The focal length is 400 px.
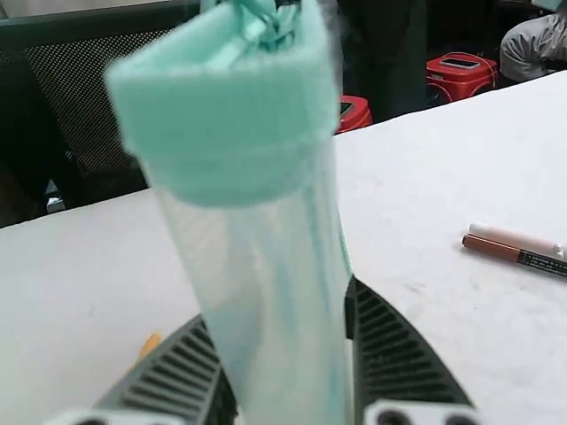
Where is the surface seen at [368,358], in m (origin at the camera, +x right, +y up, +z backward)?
(0.026, -0.042, -0.113)

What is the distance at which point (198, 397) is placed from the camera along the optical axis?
0.336 feet

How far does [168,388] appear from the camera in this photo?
10.4cm

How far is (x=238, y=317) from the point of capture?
126mm

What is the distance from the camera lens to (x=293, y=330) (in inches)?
5.13

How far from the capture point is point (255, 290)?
0.409ft

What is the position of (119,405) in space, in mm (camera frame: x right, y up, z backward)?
(-37, -48, -97)

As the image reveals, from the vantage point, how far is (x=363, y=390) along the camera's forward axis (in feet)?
0.335

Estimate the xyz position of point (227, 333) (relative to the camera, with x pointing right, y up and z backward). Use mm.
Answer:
(-15, -40, -127)

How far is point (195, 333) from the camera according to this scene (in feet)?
0.401

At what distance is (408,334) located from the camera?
12.0cm

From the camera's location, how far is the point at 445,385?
0.331 feet

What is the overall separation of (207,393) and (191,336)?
0.021m
